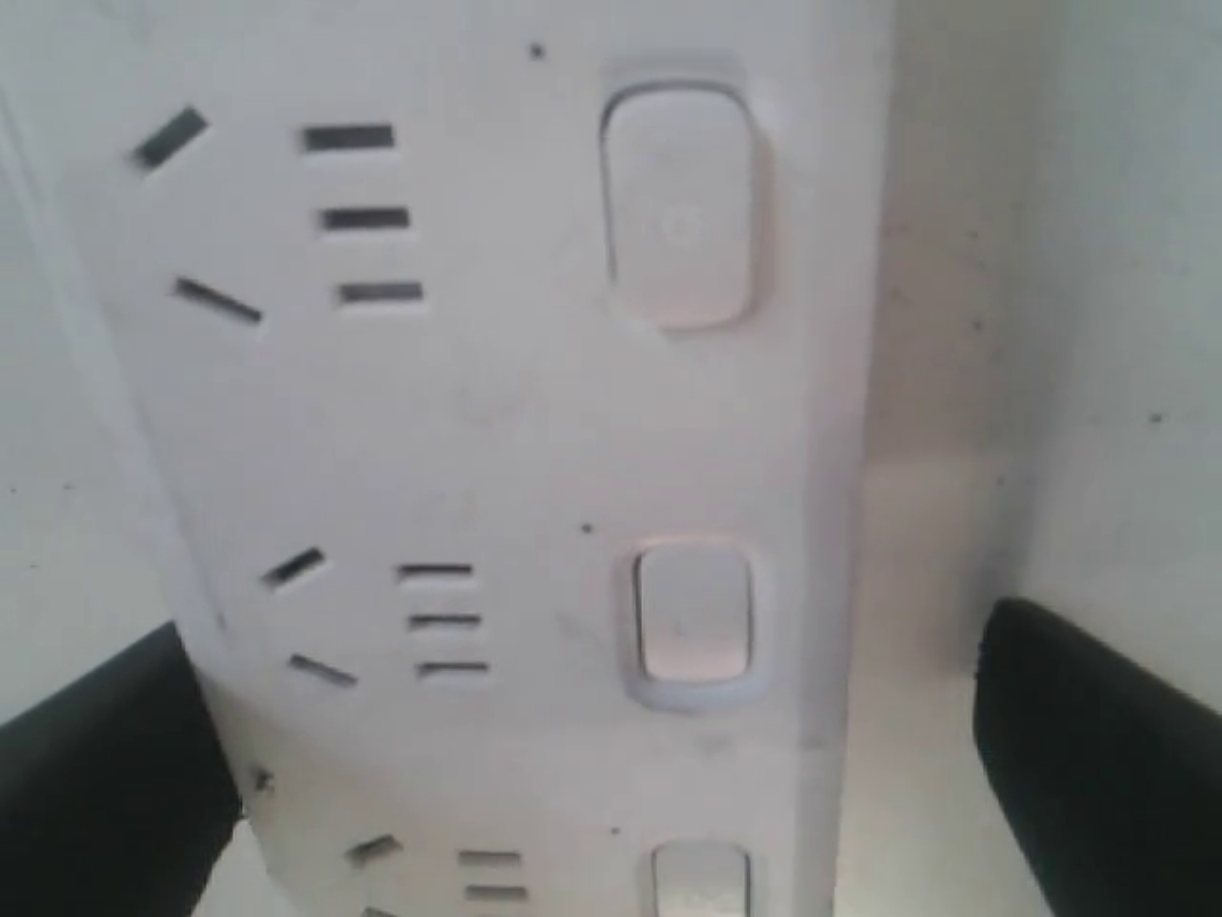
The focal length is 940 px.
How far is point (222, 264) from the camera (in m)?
0.076
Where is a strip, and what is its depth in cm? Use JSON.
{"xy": [499, 438], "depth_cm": 8.2}
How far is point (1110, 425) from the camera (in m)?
0.111
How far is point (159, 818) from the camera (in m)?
0.096
